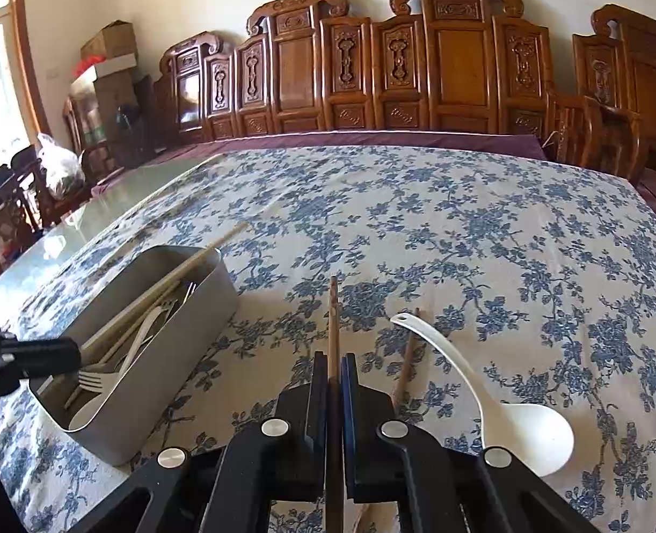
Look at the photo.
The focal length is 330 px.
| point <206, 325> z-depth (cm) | 26 |
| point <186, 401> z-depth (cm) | 23 |
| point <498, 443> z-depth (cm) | 16 |
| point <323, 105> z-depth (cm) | 130 |
